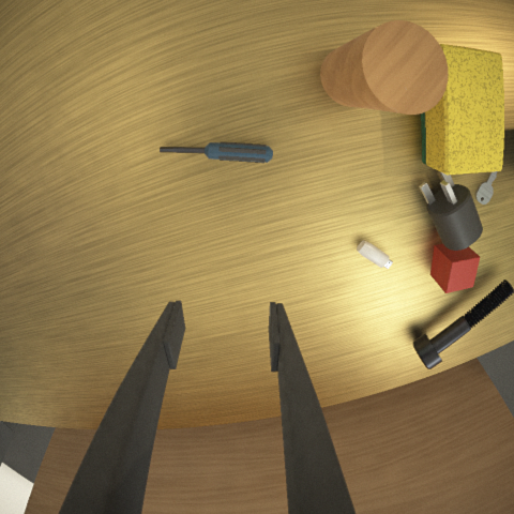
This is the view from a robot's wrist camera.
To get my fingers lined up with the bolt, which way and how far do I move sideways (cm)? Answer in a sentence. Seen from the wrist camera, the bolt is offset from the fingertips by 22.6 cm right.
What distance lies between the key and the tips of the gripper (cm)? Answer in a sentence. The key is located 24.7 cm from the end effector's fingertips.
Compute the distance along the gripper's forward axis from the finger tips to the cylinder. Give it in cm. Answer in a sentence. The fingertips would draw even with the cylinder after a forward move of 3.4 cm.
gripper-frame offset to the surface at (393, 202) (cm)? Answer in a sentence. Along the gripper's own axes, the surface at (393, 202) is offset from the fingertips by 12.3 cm right, 1.0 cm up and 11.8 cm forward.
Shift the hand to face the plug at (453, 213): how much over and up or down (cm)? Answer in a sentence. Pointing the fingers straight at the plug at (453, 213) calls for a shift of 15.9 cm right and 1.6 cm up.
